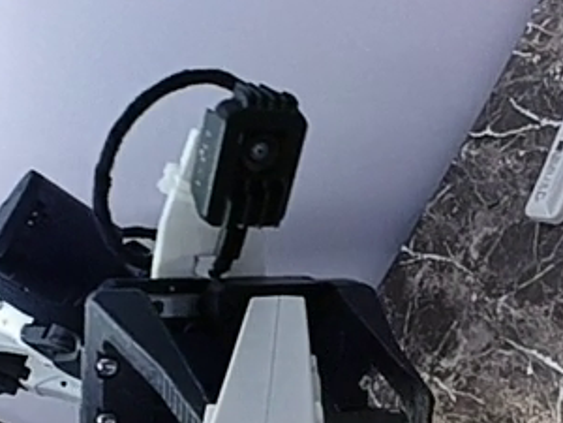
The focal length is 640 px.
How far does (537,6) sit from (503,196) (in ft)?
0.925

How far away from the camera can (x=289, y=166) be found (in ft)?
0.848

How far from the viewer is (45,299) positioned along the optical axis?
0.304 meters

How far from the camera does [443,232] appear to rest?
707mm

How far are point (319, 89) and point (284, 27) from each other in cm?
8.5

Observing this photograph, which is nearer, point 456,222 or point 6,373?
point 6,373

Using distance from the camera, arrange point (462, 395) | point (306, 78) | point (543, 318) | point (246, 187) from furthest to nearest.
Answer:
1. point (306, 78)
2. point (462, 395)
3. point (543, 318)
4. point (246, 187)

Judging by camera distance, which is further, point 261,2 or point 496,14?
point 496,14

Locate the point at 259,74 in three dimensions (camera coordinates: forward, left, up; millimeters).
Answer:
(741, 25, 160)

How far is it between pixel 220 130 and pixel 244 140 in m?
0.010

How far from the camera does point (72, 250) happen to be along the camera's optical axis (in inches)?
11.90

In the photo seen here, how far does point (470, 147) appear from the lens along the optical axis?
2.432ft

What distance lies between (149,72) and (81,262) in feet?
1.483

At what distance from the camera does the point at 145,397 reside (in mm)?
226

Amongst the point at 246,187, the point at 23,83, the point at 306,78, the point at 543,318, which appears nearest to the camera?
the point at 246,187

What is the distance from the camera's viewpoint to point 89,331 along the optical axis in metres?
0.225

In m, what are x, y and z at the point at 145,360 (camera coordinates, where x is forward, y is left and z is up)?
(0.201, 0.044, -0.048)

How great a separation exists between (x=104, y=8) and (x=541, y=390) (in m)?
0.592

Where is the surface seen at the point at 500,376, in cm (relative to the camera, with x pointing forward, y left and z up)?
(51.0, -18.5, -13.9)

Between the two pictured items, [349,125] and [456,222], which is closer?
[456,222]

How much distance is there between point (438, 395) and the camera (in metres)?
0.572

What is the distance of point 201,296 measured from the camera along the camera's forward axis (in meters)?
0.257

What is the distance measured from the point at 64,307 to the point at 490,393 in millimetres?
363
